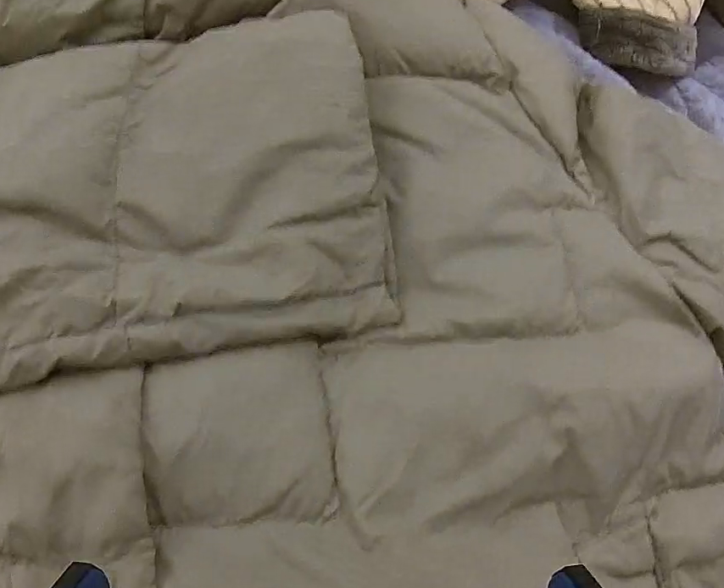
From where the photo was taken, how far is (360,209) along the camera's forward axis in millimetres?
182

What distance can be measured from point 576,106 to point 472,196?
9.5 cm

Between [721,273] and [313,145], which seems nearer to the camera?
[313,145]

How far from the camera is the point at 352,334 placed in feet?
0.550

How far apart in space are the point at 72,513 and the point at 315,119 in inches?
5.93

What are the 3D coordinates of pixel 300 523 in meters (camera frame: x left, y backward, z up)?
(0.017, -0.135, -0.064)

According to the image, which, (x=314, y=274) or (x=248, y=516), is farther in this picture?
(x=314, y=274)

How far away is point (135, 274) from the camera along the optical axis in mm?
159

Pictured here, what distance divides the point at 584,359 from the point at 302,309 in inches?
4.03

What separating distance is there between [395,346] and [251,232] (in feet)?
0.200

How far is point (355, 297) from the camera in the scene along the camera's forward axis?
172mm

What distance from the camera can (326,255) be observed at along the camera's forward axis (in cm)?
17.5

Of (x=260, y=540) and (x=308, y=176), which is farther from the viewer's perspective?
(x=308, y=176)

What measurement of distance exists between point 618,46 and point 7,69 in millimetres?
346

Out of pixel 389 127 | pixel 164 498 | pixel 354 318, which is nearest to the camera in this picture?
pixel 164 498

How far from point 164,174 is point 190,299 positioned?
0.050m

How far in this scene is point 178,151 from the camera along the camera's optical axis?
0.177 m

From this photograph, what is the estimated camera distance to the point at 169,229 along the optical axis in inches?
6.64

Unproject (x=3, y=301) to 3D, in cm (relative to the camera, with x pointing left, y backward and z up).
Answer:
(11.0, -13.6, 0.3)

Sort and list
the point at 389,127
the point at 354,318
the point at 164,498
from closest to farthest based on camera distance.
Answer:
the point at 164,498
the point at 354,318
the point at 389,127

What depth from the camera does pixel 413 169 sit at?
0.666 feet

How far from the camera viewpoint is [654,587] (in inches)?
5.95

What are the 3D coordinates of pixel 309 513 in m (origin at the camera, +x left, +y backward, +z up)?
(0.014, -0.137, -0.061)
